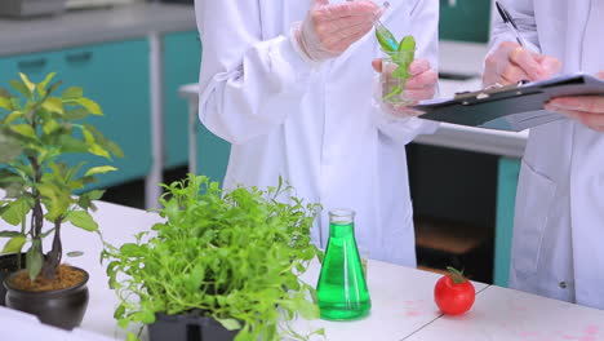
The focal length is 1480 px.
the conical flask at [342, 273] to the clipboard clip at [488, 92] dist ... 31 cm
distance from camera to the red tomato at [454, 293] ... 201 cm
viewer distance to the table leg at [156, 123] ... 453 cm
